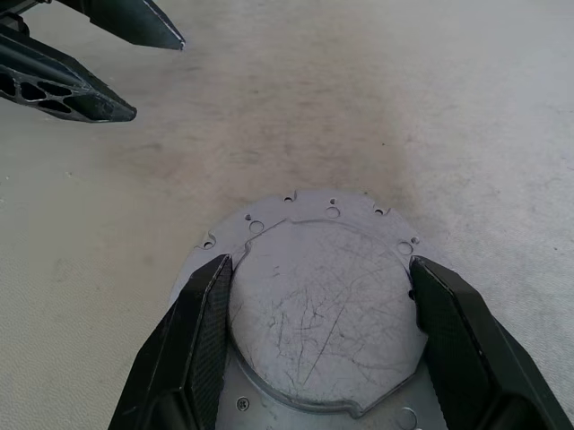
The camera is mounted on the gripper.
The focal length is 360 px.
(1) Depth to the flat grey metal lid at pixel (323, 305), please.
Solution: Roughly 95 millimeters.
(2) Please determine how far apart the spot at (302, 202) and the flat grey metal lid at pixel (323, 305) are.
Solution: Around 38 millimeters, point to point.
(3) How much distance lies between the spot at (135, 21) and the spot at (384, 279), point to point?
Solution: approx 185 millimeters
(4) Between the spot at (135, 21) and the spot at (253, 258), what's closest to the camera?
Solution: Pretty sure it's the spot at (253, 258).
(5) Which object lies further away from the lens, the spot at (302, 202) or the spot at (440, 118)?
Solution: I'd go with the spot at (440, 118).
(6) How far off is the spot at (356, 220) from whoever took this picture?
Solution: About 115 millimeters from the camera.
(7) i need the depth for the spot at (105, 362)
Solution: Estimated at 113 millimeters.
